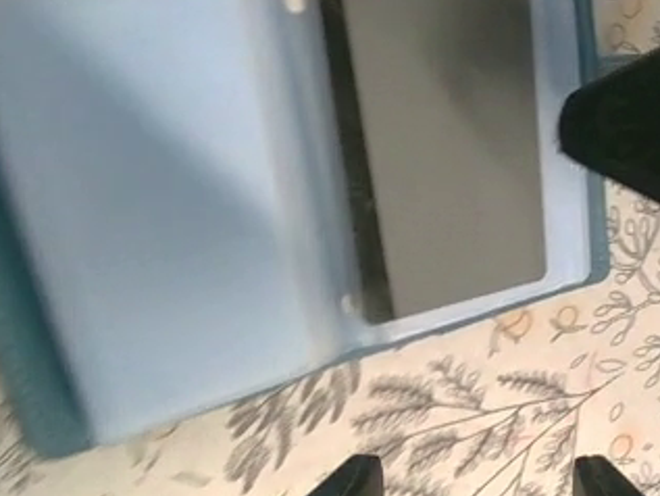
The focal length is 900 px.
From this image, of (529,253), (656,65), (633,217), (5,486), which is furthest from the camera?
(633,217)

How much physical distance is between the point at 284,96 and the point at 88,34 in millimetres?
42

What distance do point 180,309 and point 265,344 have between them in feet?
0.073

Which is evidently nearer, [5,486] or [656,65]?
[656,65]

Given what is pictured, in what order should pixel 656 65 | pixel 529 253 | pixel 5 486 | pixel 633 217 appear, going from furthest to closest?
pixel 633 217 → pixel 529 253 → pixel 5 486 → pixel 656 65

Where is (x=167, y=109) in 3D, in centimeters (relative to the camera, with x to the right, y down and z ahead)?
(-3.2, -2.8, 19.8)

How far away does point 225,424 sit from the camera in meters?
0.232

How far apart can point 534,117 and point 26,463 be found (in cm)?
14.7

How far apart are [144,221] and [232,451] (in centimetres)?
6.6

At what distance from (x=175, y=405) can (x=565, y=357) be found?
0.118 meters

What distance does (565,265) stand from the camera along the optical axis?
0.243 meters

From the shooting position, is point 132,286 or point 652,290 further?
point 652,290

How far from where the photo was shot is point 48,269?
19.5cm

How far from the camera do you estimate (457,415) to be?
0.832ft

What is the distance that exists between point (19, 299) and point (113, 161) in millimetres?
35

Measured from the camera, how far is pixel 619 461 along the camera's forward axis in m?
0.281

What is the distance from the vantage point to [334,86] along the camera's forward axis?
0.210 meters

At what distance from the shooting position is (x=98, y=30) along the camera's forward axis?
0.189 m

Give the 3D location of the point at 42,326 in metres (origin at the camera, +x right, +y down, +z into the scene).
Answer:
(-0.059, 0.017, 0.201)

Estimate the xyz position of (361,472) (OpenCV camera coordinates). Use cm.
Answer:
(0.5, 3.3, 13.2)

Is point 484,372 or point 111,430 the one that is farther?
point 484,372

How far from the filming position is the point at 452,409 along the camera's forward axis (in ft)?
0.829

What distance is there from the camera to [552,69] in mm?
226
